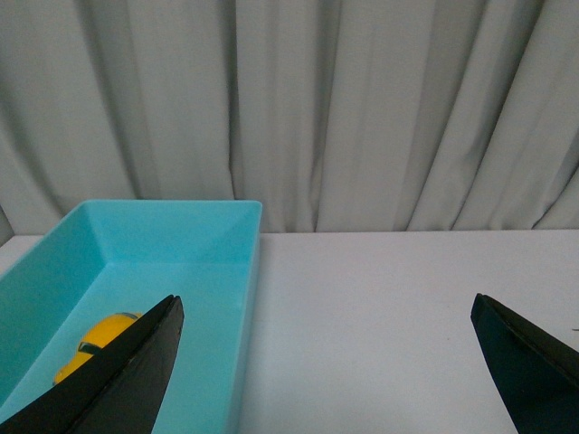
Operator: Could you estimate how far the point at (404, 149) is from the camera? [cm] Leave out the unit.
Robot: 50.6
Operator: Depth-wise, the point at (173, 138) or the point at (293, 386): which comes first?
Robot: point at (293, 386)
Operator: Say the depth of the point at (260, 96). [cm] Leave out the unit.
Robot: 45.9
